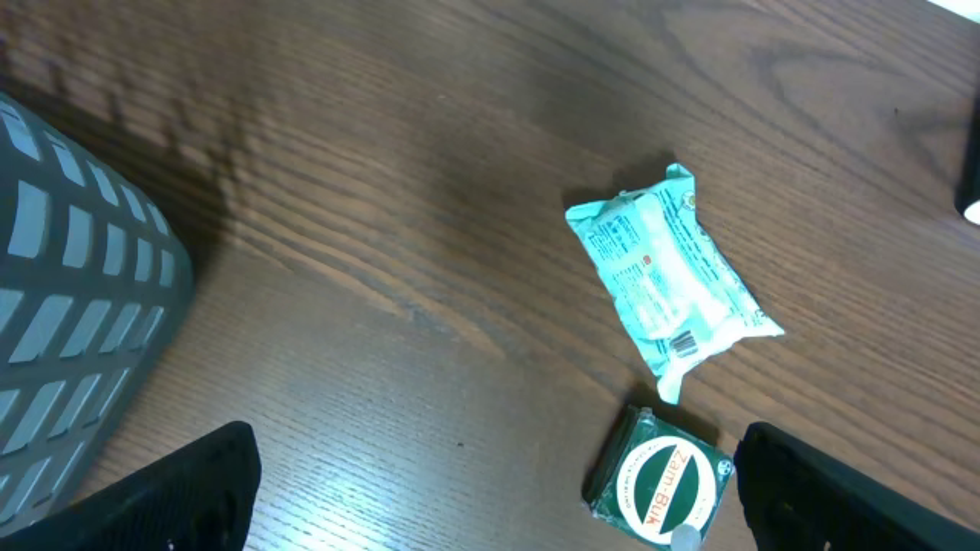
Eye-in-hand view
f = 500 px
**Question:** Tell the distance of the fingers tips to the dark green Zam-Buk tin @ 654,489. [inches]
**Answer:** approx 8.2 inches

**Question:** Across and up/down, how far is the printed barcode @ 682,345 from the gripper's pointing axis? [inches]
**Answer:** Aligning the claw with the printed barcode @ 682,345 in gripper coordinates takes 4.1 inches to the right and 3.2 inches down.

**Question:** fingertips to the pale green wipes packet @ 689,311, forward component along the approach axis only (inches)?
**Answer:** About 6.5 inches, forward only.

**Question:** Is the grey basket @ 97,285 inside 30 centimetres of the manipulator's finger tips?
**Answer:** yes

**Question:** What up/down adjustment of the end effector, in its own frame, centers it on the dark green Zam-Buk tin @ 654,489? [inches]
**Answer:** The up/down offset of the dark green Zam-Buk tin @ 654,489 from the tool axis, in the gripper's frame, is 5.8 inches down.

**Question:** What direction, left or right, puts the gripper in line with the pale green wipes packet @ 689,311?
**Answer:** For the pale green wipes packet @ 689,311, it's right.

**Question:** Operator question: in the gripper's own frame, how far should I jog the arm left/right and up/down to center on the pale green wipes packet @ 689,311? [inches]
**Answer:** In the gripper's frame, pointing the fingers straight at the pale green wipes packet @ 689,311 calls for a shift of 4.2 inches to the right and 2.5 inches down.

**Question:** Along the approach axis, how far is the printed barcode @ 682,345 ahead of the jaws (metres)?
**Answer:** Around 0.158 metres to go.

